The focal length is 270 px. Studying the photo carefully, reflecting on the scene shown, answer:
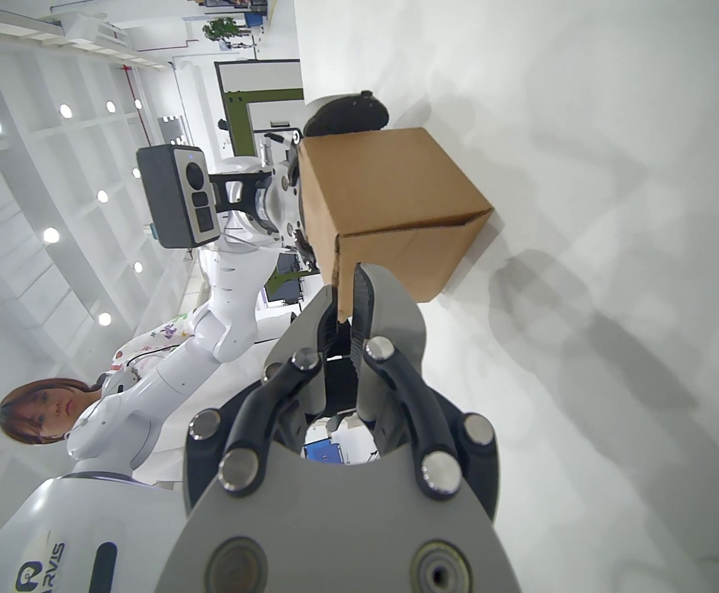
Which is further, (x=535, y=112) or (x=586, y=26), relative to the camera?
(x=535, y=112)

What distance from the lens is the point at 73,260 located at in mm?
4182

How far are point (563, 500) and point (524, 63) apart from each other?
20.0cm

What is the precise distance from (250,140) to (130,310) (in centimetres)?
623.3

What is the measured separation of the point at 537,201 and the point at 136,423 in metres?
0.68

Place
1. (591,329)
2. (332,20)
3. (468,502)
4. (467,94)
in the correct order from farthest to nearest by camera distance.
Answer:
(332,20)
(467,94)
(591,329)
(468,502)

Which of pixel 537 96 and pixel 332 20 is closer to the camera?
pixel 537 96

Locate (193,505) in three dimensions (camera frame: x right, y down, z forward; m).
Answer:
(-0.034, 0.048, 0.054)

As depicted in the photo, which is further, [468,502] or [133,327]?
[133,327]

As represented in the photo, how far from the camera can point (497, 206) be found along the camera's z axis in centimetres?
12.9

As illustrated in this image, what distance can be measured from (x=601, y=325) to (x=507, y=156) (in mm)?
80

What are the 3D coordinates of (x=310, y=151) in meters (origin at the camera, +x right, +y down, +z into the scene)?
(-0.024, -0.075, 0.151)

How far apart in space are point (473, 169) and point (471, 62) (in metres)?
0.05

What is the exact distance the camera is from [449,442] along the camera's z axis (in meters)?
0.06

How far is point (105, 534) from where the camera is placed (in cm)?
28.8

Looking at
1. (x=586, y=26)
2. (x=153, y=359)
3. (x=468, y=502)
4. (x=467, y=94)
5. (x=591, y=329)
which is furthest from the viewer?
(x=153, y=359)

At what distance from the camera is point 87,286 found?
4426 millimetres

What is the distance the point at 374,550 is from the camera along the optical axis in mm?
44

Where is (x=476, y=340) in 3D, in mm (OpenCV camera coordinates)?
(79, 36, 167)

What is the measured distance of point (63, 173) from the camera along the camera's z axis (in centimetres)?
398.8

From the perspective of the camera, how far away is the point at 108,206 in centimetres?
492.2

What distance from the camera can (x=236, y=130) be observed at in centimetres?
74.9

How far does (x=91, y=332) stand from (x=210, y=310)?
5.96 metres
